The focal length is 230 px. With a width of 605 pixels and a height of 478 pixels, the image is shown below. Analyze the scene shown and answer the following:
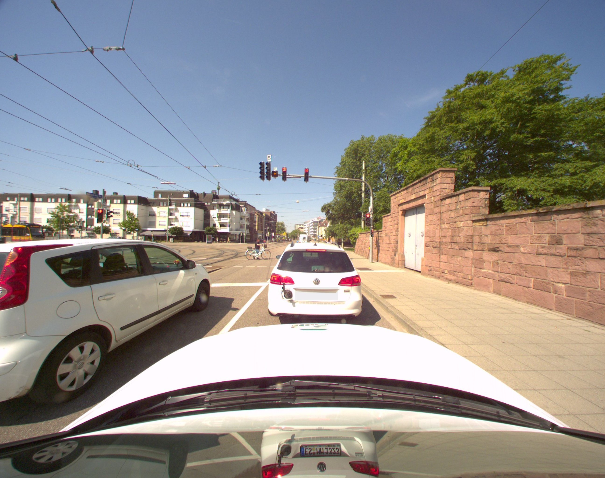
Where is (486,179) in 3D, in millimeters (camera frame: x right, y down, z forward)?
(9593, -3047, 12070)

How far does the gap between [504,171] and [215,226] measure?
7449 cm

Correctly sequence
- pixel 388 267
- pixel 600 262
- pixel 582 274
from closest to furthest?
pixel 600 262 < pixel 582 274 < pixel 388 267

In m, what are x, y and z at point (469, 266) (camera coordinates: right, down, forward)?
(4.64, 0.80, 6.43)

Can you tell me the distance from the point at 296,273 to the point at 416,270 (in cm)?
835

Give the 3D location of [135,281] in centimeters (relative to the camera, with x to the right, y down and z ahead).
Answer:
(-226, 57, 299)

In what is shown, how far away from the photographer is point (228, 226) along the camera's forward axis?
2725 inches

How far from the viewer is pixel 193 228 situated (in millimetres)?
65137

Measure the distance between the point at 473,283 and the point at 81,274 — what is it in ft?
26.7

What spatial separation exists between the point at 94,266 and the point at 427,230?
30.6 ft

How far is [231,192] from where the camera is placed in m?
19.9

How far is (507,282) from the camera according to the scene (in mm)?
5305

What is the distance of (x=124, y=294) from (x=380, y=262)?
1341cm

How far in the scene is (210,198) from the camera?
7154 cm

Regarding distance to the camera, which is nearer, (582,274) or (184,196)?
(582,274)

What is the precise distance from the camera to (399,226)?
11557 millimetres

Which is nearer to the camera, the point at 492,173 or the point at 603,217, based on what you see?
the point at 603,217

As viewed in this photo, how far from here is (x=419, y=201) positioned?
950cm

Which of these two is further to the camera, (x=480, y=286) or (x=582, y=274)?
(x=480, y=286)

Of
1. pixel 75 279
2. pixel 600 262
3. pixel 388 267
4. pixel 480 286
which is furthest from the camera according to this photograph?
pixel 388 267

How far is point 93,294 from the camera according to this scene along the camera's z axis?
2411 millimetres

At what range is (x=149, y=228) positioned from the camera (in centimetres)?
6520

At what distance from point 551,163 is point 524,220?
12376 mm
